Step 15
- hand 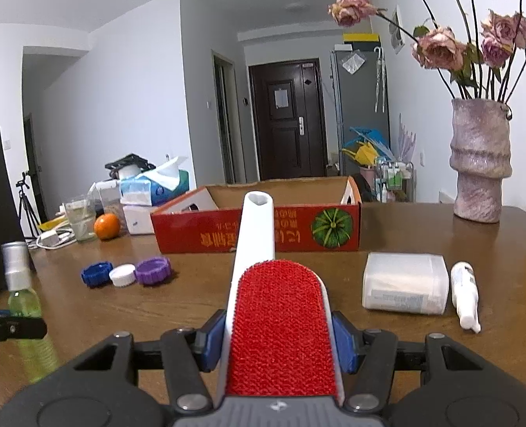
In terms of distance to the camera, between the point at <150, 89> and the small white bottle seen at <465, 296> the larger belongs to the point at <150, 89>.
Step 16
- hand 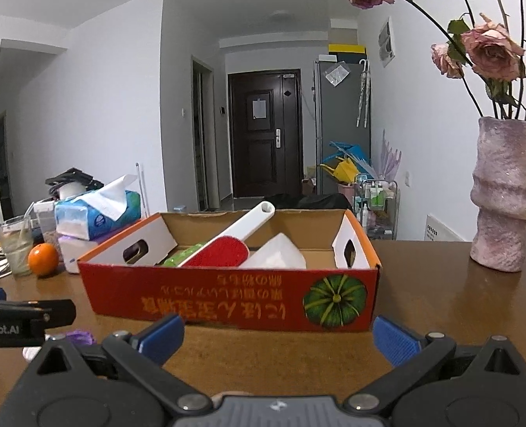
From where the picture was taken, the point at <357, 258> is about 314 millimeters away.
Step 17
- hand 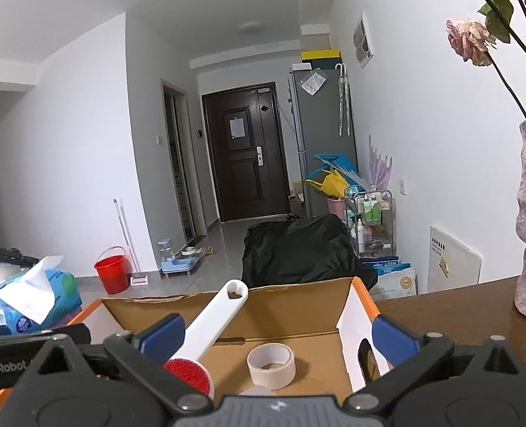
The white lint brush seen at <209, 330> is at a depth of 247 millimeters.
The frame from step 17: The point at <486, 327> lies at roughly 247 millimeters from the camera.
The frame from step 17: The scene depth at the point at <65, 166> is 2461 millimeters.
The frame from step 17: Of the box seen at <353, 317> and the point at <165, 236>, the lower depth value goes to the box seen at <353, 317>.
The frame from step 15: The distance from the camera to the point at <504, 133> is 385 millimeters.
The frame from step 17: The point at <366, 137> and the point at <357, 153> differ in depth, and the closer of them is the point at <366, 137>.
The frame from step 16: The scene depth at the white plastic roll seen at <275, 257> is 262 millimeters.
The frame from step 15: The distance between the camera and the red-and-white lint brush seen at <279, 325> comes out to 114 millimeters.
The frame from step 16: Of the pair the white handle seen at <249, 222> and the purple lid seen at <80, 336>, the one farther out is the white handle.
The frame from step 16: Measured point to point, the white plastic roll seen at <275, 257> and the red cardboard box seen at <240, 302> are 54 millimeters apart.
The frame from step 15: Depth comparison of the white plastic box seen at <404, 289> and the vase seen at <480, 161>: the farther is the vase.
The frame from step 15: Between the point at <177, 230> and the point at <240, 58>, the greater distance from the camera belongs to the point at <240, 58>.
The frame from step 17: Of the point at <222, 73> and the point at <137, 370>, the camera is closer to the point at <137, 370>.
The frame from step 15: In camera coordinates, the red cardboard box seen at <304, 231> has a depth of 404 millimeters.
